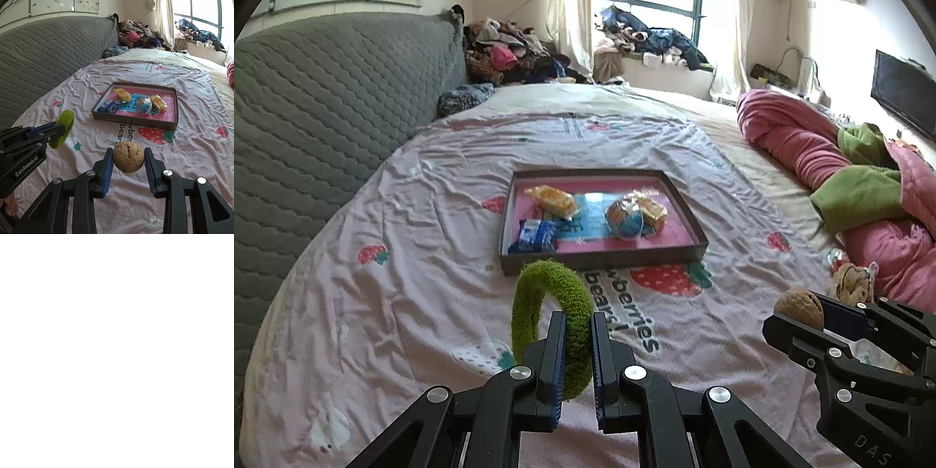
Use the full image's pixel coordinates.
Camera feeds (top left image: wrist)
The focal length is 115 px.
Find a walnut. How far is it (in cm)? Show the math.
Position in the image: (129, 157)
Edge pixels: (113, 153), (143, 161)
Span in the image = √((143 - 113)² + (161 - 153)²) = 31 px
Physical span ≈ 2.9 cm
Depth = focal length × physical span / span in the image = 115 × 2.9 / 31 = 10.8 cm
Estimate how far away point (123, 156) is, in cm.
9.9
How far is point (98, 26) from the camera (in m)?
0.979
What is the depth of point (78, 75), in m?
0.700
